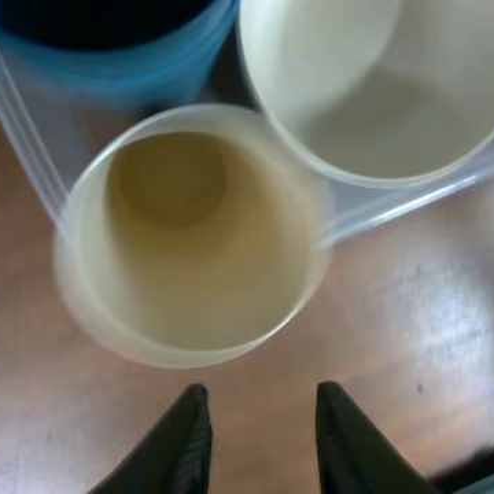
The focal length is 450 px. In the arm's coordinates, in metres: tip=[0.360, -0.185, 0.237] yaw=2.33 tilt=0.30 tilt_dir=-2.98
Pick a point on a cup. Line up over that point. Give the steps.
Cup: at (161, 185)
Where the gripper would land: (211, 231)
Error right in the image ~ -0.033 m
Error up in the image ~ 0.030 m
Image right, in the arm's axes = (cos(yaw), sin(yaw)) = (cos(2.33), sin(2.33)) = (-0.688, 0.725)
Image up, in the arm's axes = (-sin(yaw), cos(yaw)) = (-0.725, -0.688)
Move = error right * image right + error up * image up = -0.033 * (-0.688, 0.725) + 0.030 * (-0.725, -0.688) = (0.001, -0.045) m
New position = tip + move = (0.360, -0.185) + (0.001, -0.045) = (0.361, -0.230) m
Length of the move = sqrt(0.001**2 + (-0.045)**2) = 0.045 m
Lined up already (within 0.02 m)? 0.045 >= 0.02, so no
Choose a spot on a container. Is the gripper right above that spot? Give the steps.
Container: at (61, 131)
Where the gripper would land: (211, 231)
Error right in the image ~ -0.099 m
Error up in the image ~ 0.067 m
Image right, in the arm's axes = (cos(yaw), sin(yaw)) = (cos(2.33), sin(2.33)) = (-0.688, 0.725)
Image up, in the arm's axes = (-sin(yaw), cos(yaw)) = (-0.725, -0.688)
Move = error right * image right + error up * image up = -0.099 * (-0.688, 0.725) + 0.067 * (-0.725, -0.688) = (0.020, -0.118) m
New position = tip + move = (0.360, -0.185) + (0.020, -0.118) = (0.380, -0.303) m
Length of the move = sqrt(0.020**2 + (-0.118)**2) = 0.120 m
Lined up (within 0.02 m)? 0.120 >= 0.02, so no
